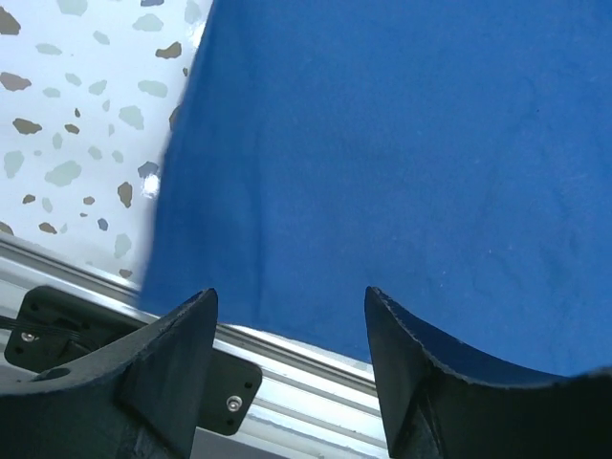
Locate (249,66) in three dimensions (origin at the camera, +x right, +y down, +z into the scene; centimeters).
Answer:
(-4.6, -12.0, 26.8)

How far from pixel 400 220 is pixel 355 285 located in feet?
0.214

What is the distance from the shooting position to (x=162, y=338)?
95 millimetres

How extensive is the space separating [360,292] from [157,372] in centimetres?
23.7

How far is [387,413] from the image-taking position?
0.116 metres

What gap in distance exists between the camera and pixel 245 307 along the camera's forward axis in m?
0.308

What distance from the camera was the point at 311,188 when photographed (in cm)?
29.1

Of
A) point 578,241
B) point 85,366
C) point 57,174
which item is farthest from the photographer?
point 578,241

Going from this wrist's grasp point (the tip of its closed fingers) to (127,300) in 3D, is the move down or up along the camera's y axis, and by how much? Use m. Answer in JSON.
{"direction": "down", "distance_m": 0.032}

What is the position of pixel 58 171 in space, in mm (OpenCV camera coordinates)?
(-191, -46, 278)

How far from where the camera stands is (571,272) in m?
0.323

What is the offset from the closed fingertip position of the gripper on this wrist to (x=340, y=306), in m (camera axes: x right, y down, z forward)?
(0.032, 0.038, 0.167)

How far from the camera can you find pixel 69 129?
0.272m

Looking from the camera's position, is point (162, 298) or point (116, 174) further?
point (162, 298)

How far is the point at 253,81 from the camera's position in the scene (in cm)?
27.0

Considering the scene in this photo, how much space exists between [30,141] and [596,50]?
0.433 meters

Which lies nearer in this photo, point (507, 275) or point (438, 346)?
point (438, 346)

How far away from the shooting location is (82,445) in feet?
0.198

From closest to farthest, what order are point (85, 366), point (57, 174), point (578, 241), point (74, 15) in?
1. point (85, 366)
2. point (74, 15)
3. point (57, 174)
4. point (578, 241)

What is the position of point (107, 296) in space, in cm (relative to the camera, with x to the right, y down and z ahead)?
(-16.7, 5.3, 30.2)

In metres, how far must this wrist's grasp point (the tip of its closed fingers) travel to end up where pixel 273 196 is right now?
0.153

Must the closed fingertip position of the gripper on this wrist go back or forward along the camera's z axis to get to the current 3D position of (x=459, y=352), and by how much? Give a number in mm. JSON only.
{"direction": "back", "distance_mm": 63}

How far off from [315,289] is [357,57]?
0.182m

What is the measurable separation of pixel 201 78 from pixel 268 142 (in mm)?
65

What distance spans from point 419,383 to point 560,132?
0.296m

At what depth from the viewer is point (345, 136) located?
28.4 cm

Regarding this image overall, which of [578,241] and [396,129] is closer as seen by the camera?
[396,129]
